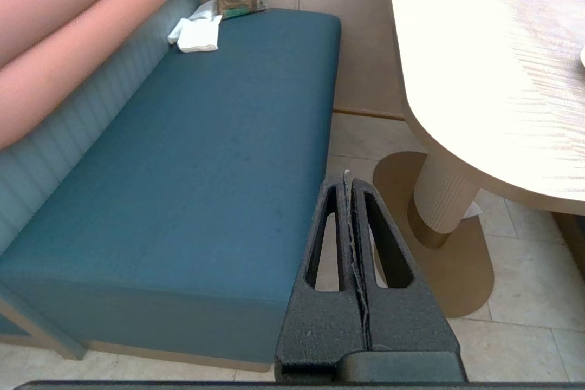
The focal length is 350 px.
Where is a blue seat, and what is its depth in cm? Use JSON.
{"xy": [152, 258], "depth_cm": 60.6}
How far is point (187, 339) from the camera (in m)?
0.75
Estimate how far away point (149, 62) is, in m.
1.00
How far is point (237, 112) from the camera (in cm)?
89.2
